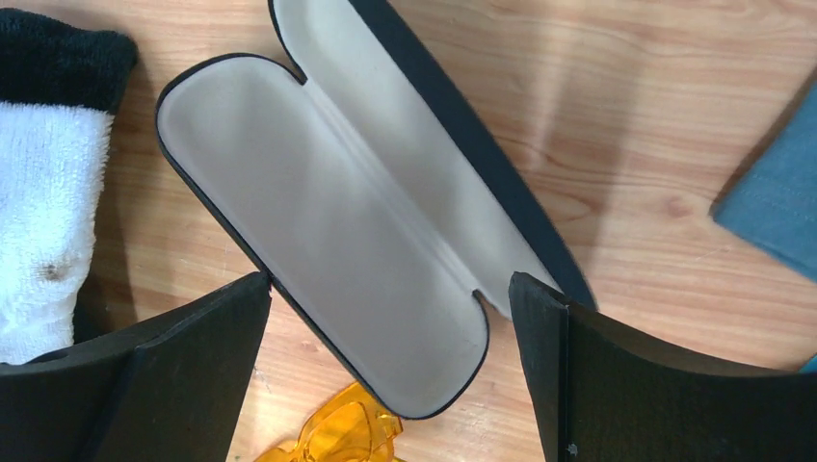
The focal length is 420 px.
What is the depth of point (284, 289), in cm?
14.7
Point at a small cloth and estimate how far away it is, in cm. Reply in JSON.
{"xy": [66, 64], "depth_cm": 16.2}
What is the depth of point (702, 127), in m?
0.14
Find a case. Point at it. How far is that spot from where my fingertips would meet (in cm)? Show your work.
Where the fingertips would meet: at (388, 282), depth ≈ 14.9 cm
Case: at (344, 166), depth ≈ 16.2 cm
Ahead = object depth - fingertip depth = 16.2 - 14.9 = 1.3 cm
Right of the fingertips ≈ -1.8 cm
Down from the fingertips ≈ -4.4 cm
Straight-line distance = √(ahead² + right² + down²) = √(1.3² + (-1.8)² + (-4.4)²) = 4.9 cm
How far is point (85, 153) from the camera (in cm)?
15.5
